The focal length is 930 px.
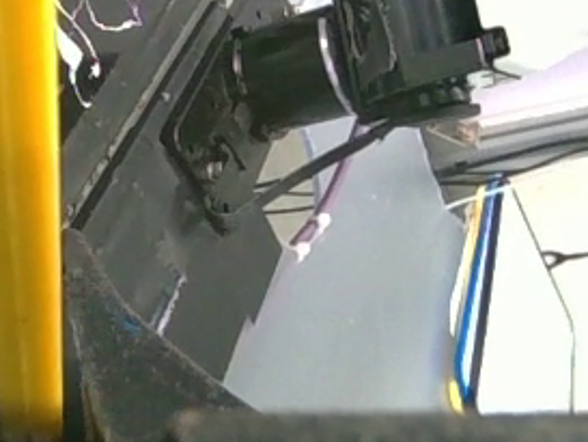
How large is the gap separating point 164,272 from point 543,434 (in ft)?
1.369

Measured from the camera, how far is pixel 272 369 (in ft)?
1.731

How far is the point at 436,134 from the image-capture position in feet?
2.830

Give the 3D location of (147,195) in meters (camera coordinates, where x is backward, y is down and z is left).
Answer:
(-0.448, -0.012, 0.070)

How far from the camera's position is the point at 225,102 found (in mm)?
521

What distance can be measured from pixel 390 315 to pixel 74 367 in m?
0.621

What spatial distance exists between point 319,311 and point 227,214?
0.121 meters

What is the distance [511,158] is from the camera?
877 mm

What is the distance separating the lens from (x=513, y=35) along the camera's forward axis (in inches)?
17.92

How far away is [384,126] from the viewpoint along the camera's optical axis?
1.749 ft

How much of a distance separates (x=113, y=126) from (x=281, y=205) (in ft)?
0.532

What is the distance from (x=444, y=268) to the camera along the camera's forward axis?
0.838m

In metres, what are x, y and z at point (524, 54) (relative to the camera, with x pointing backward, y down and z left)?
(-0.456, -0.076, -0.100)

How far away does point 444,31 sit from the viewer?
1.523 feet

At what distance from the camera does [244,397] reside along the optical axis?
49.6 centimetres

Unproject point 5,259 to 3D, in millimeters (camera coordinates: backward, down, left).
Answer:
(-63, 3, 20)
